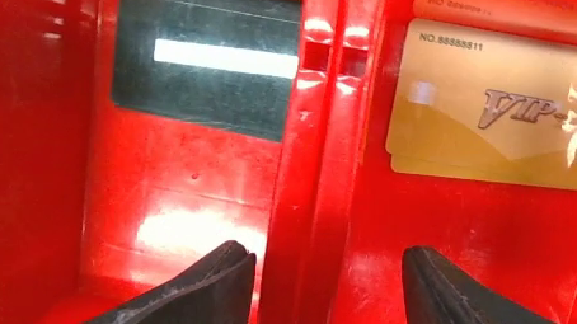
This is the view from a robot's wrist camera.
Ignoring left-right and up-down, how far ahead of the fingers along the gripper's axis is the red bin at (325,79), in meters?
0.022
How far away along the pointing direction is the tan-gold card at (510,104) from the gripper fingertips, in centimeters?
7.0
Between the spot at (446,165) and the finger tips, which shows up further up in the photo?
the spot at (446,165)
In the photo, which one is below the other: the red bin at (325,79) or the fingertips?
the fingertips
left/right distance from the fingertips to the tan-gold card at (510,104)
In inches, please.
right: 2.8
